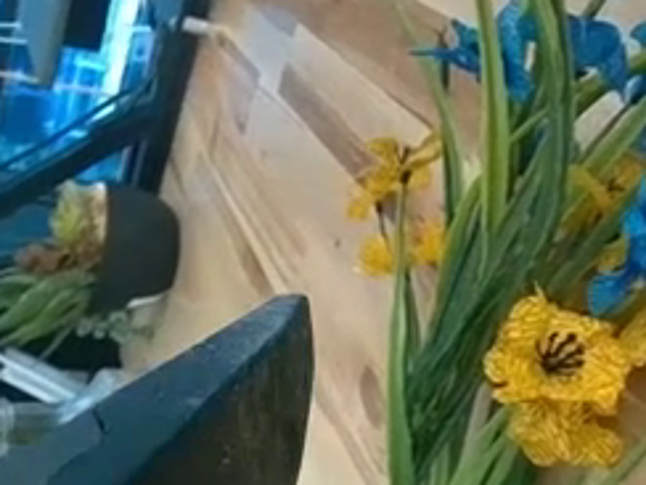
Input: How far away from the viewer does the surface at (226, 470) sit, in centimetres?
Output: 8.2 centimetres.
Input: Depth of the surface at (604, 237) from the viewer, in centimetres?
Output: 20.1 centimetres.
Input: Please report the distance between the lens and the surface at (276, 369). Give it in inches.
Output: 3.7 inches.
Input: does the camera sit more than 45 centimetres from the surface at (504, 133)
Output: Nope.
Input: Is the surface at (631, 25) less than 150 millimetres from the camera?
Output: Nope.
